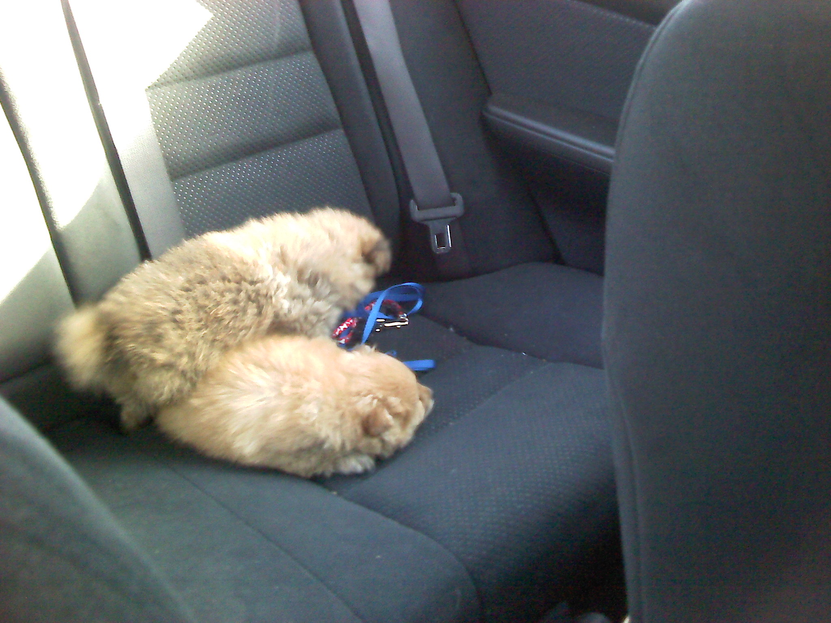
Operator: How wide does the seat belt latch plate at 439,222 measure?
Robot: 0.06 m
Operator: What distance is the seat belt latch plate at 439,222 from the camera at?
Robot: 1.34 m
